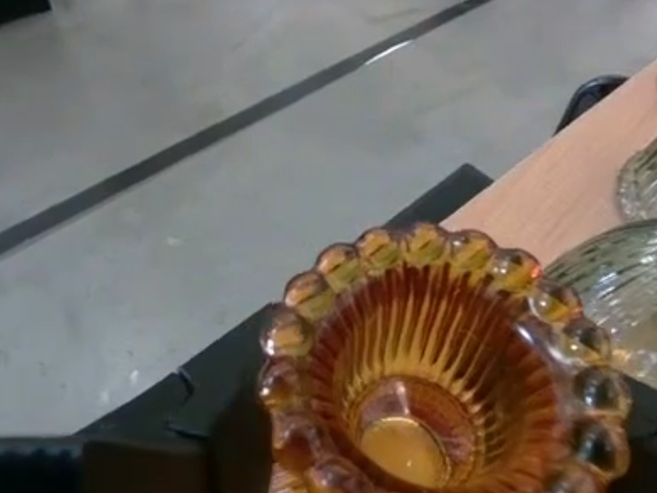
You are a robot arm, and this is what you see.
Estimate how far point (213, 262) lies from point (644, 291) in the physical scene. Roughly 1318 mm.
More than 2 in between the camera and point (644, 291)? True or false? true
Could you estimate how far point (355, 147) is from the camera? Its depth is about 1654 mm.
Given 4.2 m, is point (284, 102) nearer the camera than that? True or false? true
